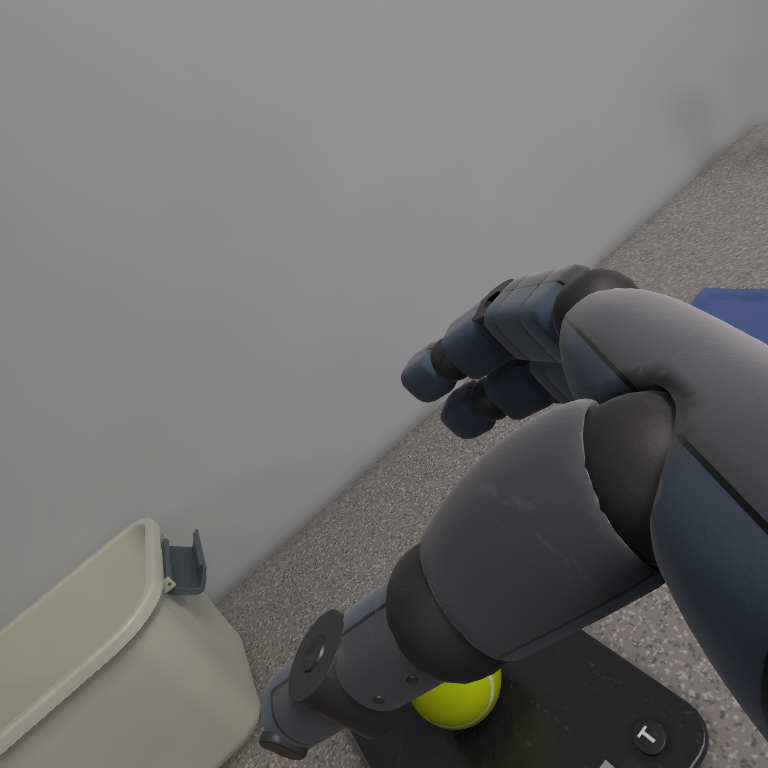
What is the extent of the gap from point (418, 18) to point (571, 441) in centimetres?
79.5

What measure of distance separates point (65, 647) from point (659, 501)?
2.236ft

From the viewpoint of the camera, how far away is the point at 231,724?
0.48 m

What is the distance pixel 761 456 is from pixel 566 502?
2.2 centimetres

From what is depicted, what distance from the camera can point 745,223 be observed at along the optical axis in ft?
2.37

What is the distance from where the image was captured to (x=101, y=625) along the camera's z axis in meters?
0.58

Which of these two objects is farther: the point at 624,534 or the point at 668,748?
the point at 668,748

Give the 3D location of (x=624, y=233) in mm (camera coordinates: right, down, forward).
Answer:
(396, -248, 897)

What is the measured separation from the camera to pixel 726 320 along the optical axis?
578 millimetres

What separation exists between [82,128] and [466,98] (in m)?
0.48

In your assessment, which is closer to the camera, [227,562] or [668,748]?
[668,748]

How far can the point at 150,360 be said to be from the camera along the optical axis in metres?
0.64

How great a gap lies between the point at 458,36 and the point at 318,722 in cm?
82.8

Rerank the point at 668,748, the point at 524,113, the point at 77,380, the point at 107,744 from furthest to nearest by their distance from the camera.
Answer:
the point at 524,113 > the point at 77,380 > the point at 107,744 > the point at 668,748

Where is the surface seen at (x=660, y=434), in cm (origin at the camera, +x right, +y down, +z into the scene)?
(3.3, 0.6, 6.6)

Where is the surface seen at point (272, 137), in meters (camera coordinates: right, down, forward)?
(-0.134, -0.296, 0.655)

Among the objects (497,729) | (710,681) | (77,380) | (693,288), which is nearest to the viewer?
(710,681)

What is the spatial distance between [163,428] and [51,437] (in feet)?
0.38

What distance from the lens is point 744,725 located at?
0.986ft

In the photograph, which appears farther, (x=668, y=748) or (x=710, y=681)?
(x=710, y=681)

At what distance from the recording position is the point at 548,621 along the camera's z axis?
74 millimetres

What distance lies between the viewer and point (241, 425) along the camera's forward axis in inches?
27.27

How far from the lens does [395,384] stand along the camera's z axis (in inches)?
30.36
